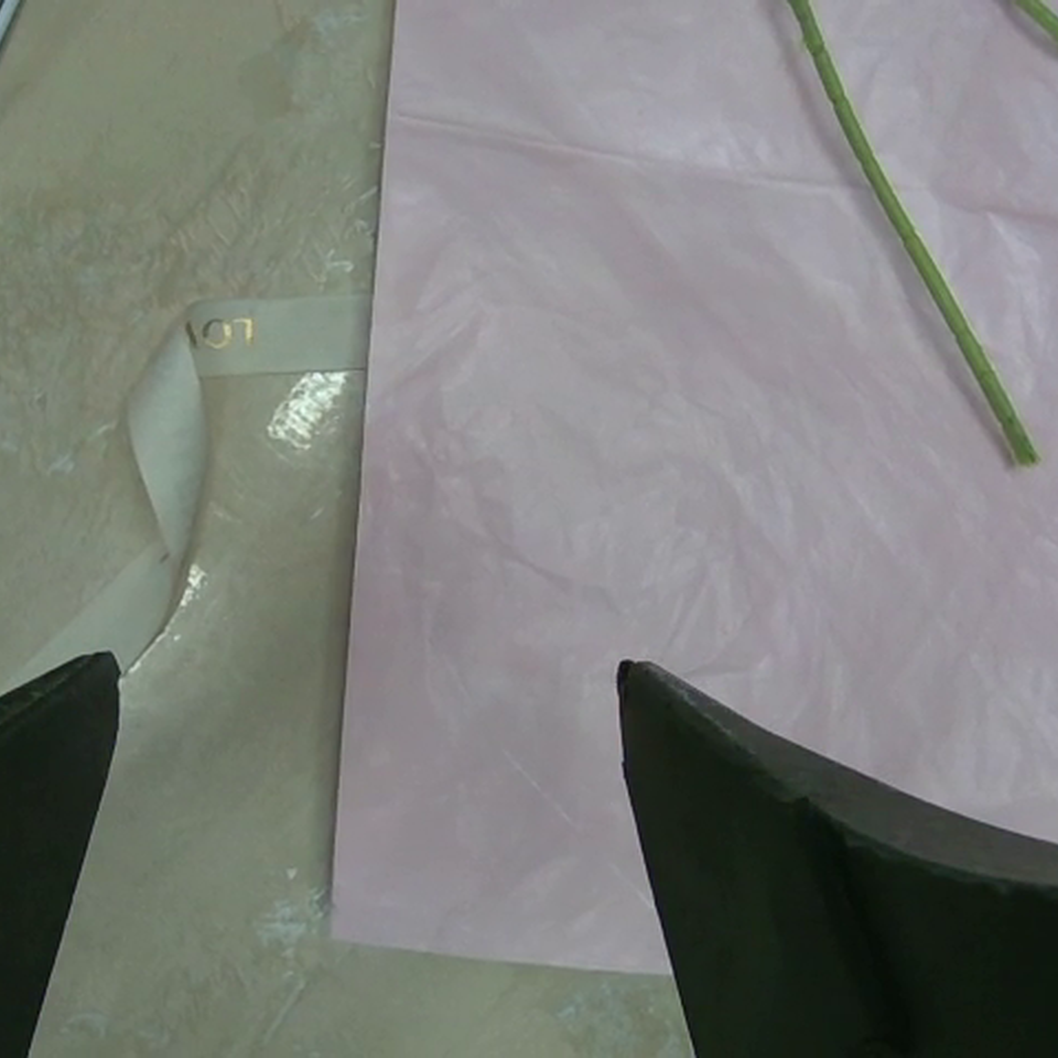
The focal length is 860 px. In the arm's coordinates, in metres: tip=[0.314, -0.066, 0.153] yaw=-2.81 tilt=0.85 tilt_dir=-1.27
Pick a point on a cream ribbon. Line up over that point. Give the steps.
Cream ribbon: at (168, 430)
Going straight down, the gripper lands at: (364, 614)
Error right in the image: about -0.060 m
Error up in the image: about 0.058 m
Image right, in the arm's axes = (cos(yaw), sin(yaw)) = (cos(-2.81), sin(-2.81)) = (-0.946, -0.326)
Image up, in the arm's axes = (-sin(yaw), cos(yaw)) = (0.326, -0.946)
Move = error right * image right + error up * image up = -0.060 * (-0.946, -0.326) + 0.058 * (0.326, -0.946) = (0.076, -0.035) m
Target = tip + move = (0.314, -0.066) + (0.076, -0.035) = (0.390, -0.101) m
Length of the move = sqrt(0.076^2 + (-0.035)^2) = 0.084 m
Lined up before the move (within 0.02 m)? 0.084 >= 0.02, so no
